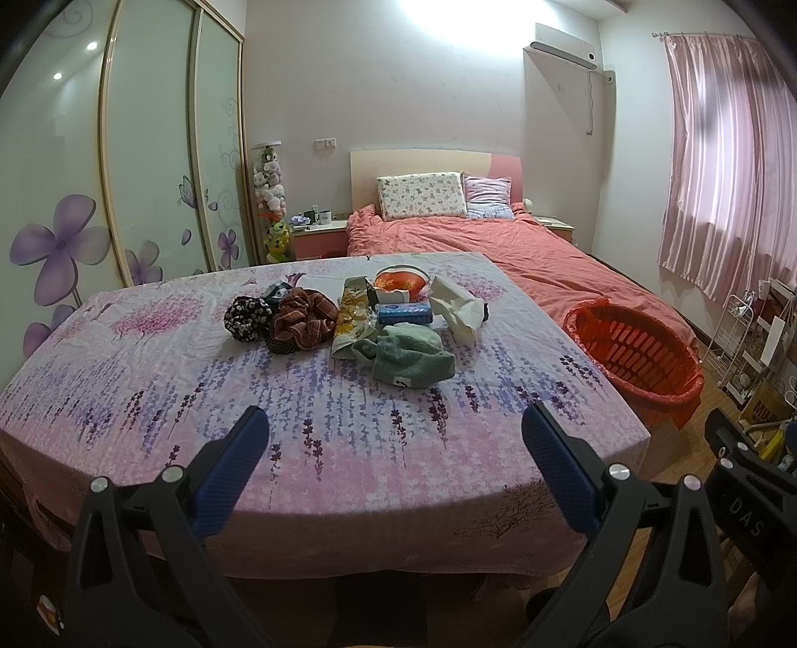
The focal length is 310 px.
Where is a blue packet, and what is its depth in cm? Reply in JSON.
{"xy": [403, 314], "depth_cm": 39.5}
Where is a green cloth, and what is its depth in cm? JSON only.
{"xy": [416, 358], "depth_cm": 31.2}
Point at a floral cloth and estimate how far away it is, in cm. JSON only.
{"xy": [148, 400], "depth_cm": 27.4}
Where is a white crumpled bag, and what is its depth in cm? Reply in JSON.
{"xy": [456, 311], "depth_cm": 37.7}
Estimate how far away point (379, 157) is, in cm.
210.3
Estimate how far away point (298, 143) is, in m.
2.007
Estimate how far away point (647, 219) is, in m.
1.963
